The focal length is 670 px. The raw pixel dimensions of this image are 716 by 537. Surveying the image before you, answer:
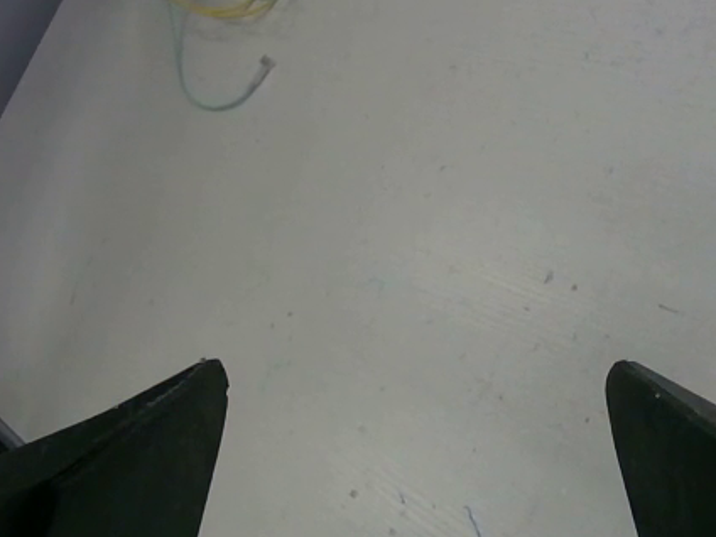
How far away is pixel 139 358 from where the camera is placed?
0.50 m

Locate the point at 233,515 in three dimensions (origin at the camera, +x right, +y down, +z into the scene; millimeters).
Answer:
(-75, 151, 406)

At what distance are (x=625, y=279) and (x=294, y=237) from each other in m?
0.22

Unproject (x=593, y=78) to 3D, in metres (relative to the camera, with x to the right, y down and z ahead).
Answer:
(0.132, -0.106, 0.365)

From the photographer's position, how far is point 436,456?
345 mm

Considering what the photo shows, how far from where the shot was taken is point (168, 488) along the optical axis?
0.12 meters

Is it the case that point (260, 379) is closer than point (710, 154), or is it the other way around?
point (710, 154)

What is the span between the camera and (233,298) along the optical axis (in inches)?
18.27

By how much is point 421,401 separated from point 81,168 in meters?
0.41

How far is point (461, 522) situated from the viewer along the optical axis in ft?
1.07

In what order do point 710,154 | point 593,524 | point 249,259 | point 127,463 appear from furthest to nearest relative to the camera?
point 249,259 > point 710,154 > point 593,524 > point 127,463

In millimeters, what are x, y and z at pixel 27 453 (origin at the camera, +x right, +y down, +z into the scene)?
(-46, 26, 96)

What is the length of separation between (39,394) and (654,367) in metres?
0.47

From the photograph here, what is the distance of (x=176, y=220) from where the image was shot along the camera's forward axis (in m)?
0.52

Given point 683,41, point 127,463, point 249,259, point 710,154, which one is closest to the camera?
point 127,463

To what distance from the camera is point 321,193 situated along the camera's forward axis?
1.478 ft

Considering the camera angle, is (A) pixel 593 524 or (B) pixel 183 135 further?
(B) pixel 183 135

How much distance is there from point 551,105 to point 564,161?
38mm

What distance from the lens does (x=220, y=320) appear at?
46.4cm

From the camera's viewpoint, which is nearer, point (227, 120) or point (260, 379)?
point (260, 379)

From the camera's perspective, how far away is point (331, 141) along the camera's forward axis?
46.1 centimetres

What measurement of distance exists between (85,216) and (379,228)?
0.30 meters

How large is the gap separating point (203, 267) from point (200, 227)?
35 mm
